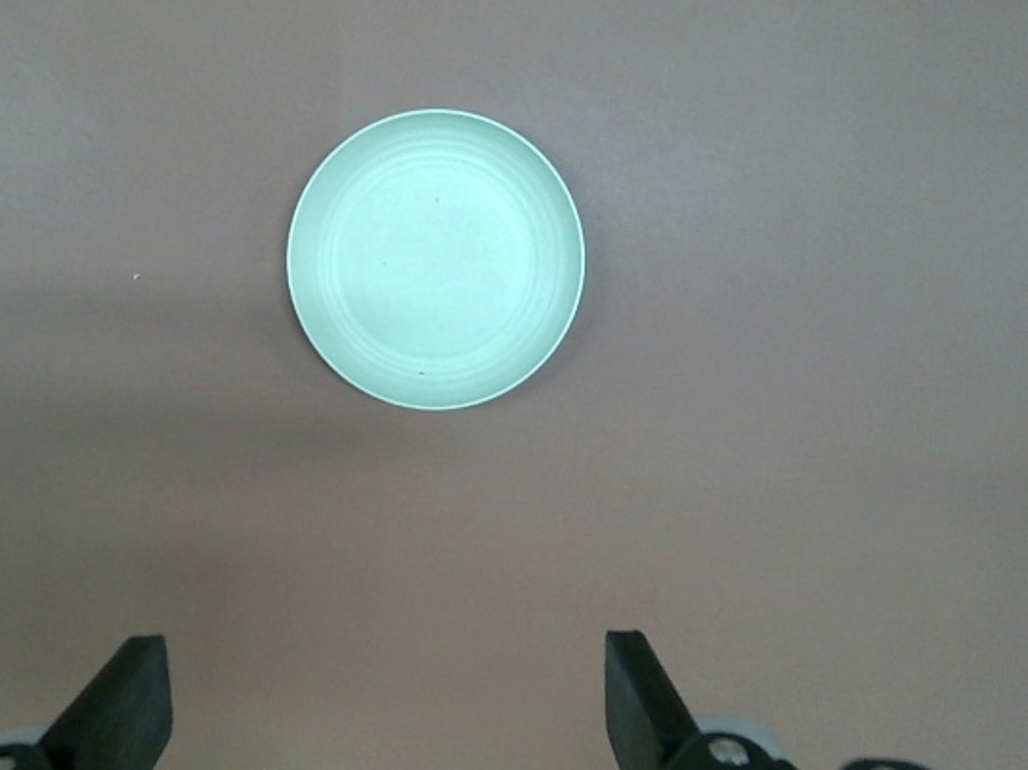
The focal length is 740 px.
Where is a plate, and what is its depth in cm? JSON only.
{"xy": [438, 245], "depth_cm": 58.5}
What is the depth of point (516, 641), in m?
0.650
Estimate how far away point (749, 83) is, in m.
0.567
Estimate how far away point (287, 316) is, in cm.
59.7
